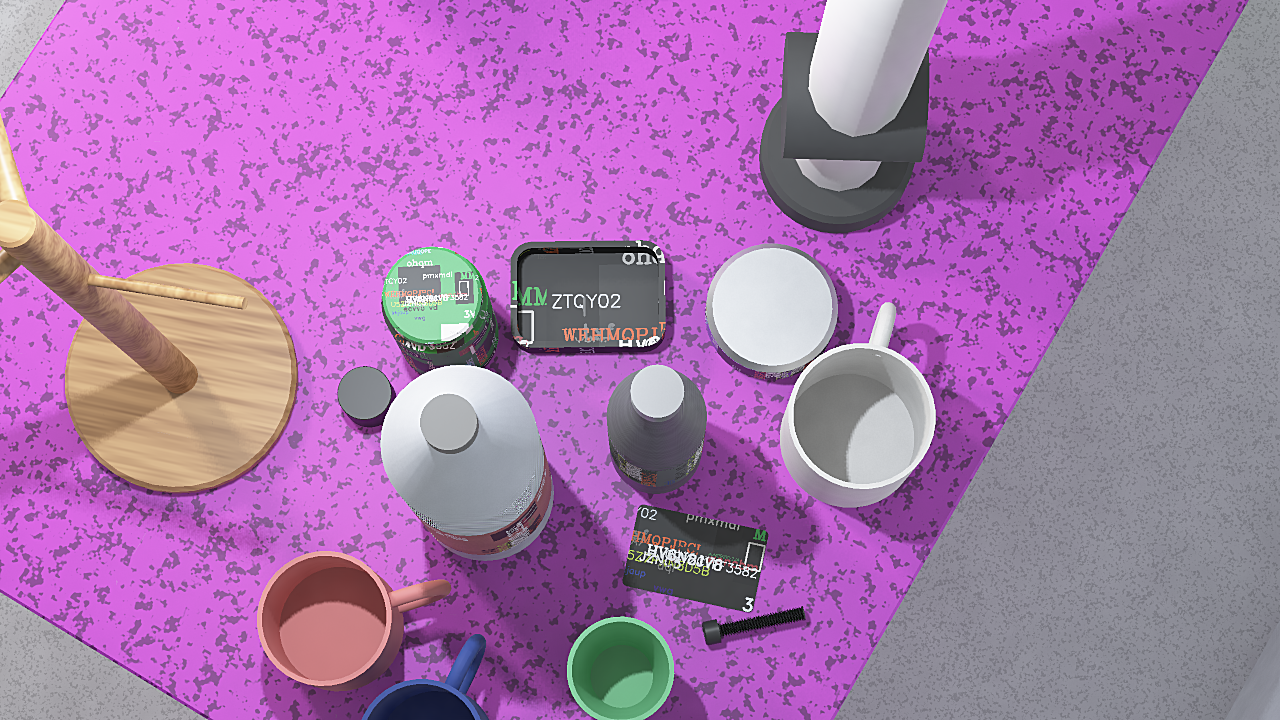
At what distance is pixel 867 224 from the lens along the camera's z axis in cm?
163.5

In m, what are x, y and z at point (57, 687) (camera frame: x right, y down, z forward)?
(-0.531, 0.299, 2.274)

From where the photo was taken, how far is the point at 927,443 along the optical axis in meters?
1.522

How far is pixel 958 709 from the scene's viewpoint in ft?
7.442

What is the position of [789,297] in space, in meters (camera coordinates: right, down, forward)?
(0.096, -0.040, 1.603)

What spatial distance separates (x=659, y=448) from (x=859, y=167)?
23.6 cm

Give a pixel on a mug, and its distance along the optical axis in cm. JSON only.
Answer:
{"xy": [336, 619], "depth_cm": 159.9}

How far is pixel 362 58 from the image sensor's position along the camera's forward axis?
166.8cm

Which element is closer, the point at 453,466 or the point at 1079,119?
the point at 453,466

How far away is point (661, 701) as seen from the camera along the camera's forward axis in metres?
1.517

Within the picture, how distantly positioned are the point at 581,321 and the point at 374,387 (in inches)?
5.65

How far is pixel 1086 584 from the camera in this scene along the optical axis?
7.505ft

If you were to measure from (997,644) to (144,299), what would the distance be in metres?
0.968

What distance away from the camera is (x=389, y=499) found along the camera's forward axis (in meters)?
1.617

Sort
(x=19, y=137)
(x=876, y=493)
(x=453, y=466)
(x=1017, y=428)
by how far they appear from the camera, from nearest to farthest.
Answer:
(x=453, y=466) < (x=876, y=493) < (x=19, y=137) < (x=1017, y=428)

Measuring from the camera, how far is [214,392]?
63.59 inches

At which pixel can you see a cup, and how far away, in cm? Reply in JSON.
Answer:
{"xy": [620, 669], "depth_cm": 159.3}

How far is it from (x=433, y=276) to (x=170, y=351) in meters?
0.170

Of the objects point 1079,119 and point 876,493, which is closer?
point 876,493
